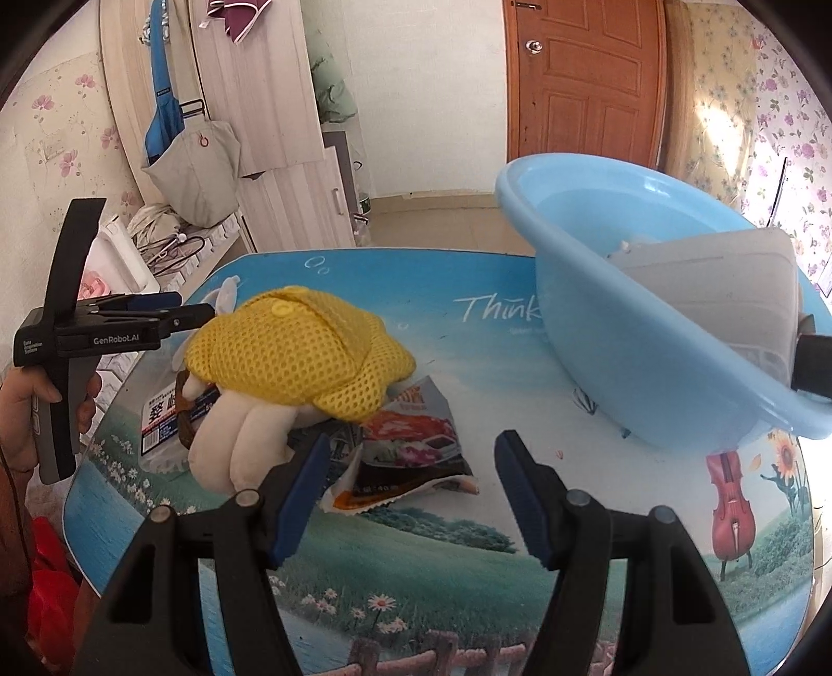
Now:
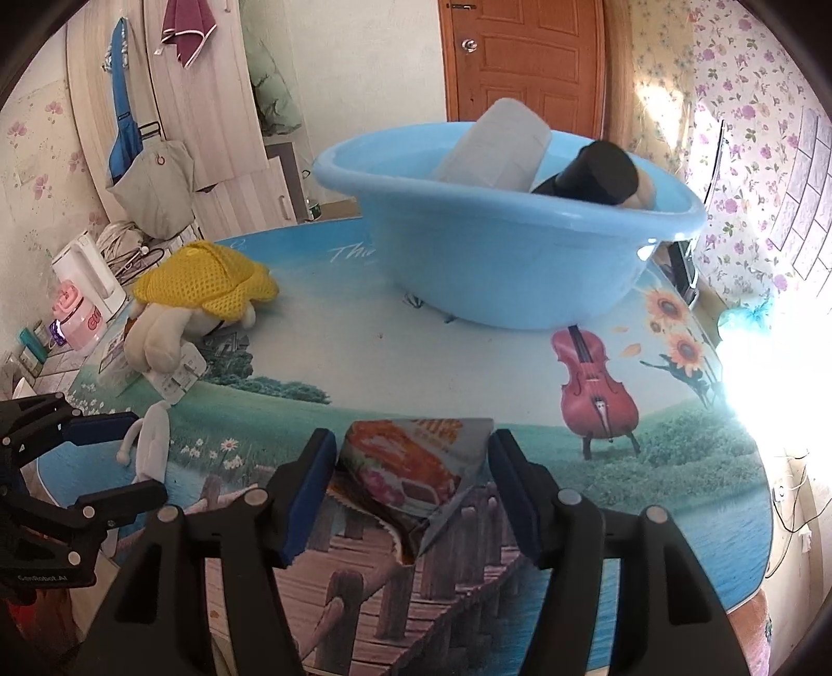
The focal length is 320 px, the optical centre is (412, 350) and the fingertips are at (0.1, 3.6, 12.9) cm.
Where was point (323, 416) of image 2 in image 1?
[510, 568]
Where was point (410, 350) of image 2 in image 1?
[594, 476]
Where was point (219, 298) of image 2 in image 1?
[341, 391]
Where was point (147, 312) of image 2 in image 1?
[223, 406]
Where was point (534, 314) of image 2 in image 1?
[700, 445]
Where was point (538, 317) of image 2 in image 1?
[702, 447]
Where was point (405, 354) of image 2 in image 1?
[591, 483]
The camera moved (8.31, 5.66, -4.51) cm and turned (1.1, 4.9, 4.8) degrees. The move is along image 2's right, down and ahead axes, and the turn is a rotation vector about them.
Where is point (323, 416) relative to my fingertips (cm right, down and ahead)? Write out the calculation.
Match in image 1: (510, 568)
Lens distortion: too large to triangulate
Estimated depth ≈ 15.2 cm
Right of the camera ≈ -4.4 cm
Down from the camera ≈ 3.3 cm
Offset = (right, down, depth) - fingertips = (-4.4, 3.3, 15.2) - (0.1, 3.6, 12.9) = (-4.5, -0.3, 2.3) cm
Between the fingers? no
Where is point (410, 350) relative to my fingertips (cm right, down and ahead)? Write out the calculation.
Match in image 1: (594, 476)
Lens distortion: too large to triangulate
Estimated depth ≈ 17.8 cm
Right of the camera = (x - centre x) × depth / focal length = (410 - 412) × 17.8 / 320 = -0.1 cm
Down from the camera = (y - centre y) × depth / focal length = (350 - 350) × 17.8 / 320 = 0.0 cm
Offset = (right, down, depth) - fingertips = (-0.1, 0.0, 17.8) - (0.1, 3.6, 12.9) = (-0.2, -3.6, 4.9) cm
Between the fingers? no
